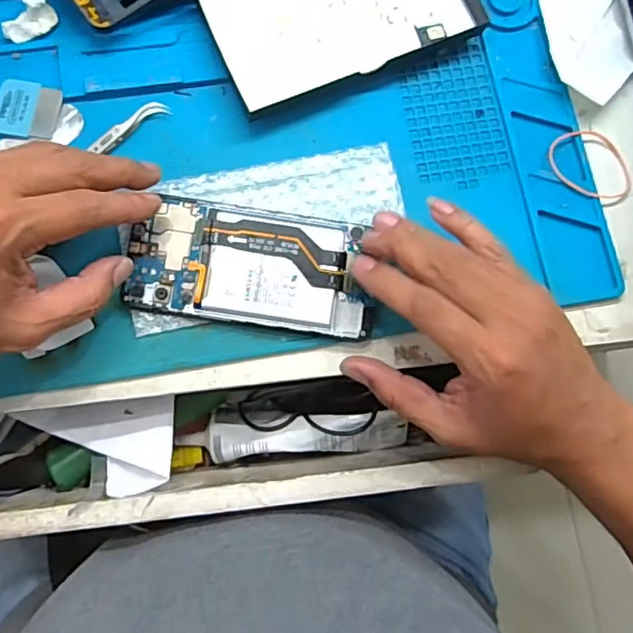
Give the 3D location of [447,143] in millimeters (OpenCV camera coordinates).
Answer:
(89, -120, 394)

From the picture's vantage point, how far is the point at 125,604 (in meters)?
0.319

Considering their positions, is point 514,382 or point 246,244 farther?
point 246,244

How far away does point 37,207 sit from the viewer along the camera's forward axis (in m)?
0.256

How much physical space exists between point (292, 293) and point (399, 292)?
6.9cm

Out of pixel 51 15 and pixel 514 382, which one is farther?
pixel 51 15

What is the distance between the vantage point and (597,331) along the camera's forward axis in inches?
15.63

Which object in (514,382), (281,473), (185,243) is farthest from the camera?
(281,473)

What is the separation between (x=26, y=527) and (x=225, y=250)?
8.23 inches

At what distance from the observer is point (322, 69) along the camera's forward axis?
36.7 centimetres

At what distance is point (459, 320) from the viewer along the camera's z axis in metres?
0.310

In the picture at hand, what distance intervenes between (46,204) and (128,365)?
12.3 cm

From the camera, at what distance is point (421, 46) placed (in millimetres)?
386

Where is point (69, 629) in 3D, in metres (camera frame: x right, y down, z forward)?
(-0.130, 0.160, 0.312)

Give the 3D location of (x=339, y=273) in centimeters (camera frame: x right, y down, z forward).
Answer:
(1.3, -2.9, 36.2)

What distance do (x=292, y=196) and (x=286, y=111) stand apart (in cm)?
6.2

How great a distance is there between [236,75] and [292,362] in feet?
0.617

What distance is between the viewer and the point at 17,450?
1.357ft

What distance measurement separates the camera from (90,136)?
360mm

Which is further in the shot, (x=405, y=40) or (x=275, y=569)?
(x=405, y=40)

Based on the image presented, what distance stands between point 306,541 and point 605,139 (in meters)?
0.333

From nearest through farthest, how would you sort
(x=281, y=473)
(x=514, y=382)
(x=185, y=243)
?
1. (x=514, y=382)
2. (x=185, y=243)
3. (x=281, y=473)

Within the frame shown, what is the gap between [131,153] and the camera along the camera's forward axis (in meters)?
0.357
